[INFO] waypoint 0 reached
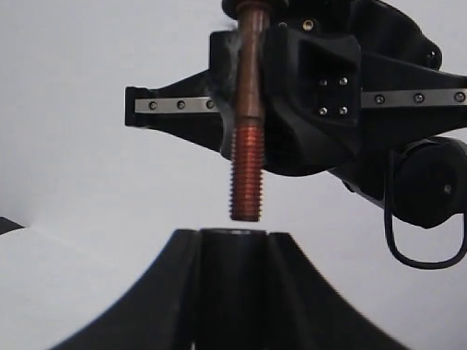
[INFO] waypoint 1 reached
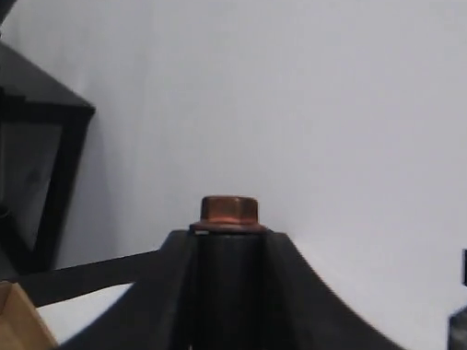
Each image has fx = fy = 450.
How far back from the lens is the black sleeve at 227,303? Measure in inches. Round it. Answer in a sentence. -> The z-distance from the camera to the black sleeve at 227,303 is 4 inches.
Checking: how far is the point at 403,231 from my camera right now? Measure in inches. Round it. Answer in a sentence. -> Relative to the camera, the point at 403,231 sits at a depth of 30 inches.
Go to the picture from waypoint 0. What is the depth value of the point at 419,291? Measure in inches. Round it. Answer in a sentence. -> Seen from the camera, the point at 419,291 lies at a depth of 27 inches.
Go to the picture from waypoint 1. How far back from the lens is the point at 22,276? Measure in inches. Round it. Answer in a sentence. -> The camera sees the point at 22,276 at a depth of 22 inches.
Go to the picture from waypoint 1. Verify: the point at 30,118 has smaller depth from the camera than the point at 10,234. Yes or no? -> Yes
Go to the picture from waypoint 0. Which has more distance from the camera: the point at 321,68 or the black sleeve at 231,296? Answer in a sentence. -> Of the pair the black sleeve at 231,296 and the point at 321,68, the one farther out is the point at 321,68.
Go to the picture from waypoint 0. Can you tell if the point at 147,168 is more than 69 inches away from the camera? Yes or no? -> No
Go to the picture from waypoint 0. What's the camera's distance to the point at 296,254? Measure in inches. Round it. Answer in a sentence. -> From the lens, the point at 296,254 is about 4 inches away.
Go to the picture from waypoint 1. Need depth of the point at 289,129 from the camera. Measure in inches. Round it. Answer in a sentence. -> Along the camera's viewing axis, the point at 289,129 is 35 inches out.
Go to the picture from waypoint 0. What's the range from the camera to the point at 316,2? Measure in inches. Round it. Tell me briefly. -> The depth of the point at 316,2 is 9 inches.
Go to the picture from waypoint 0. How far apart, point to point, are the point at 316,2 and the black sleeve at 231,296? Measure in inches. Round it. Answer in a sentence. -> The distance of the point at 316,2 from the black sleeve at 231,296 is about 7 inches.
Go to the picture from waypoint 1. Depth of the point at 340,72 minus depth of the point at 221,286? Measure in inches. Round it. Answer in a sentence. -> Relative to the point at 221,286, the point at 340,72 is further back by 27 inches.
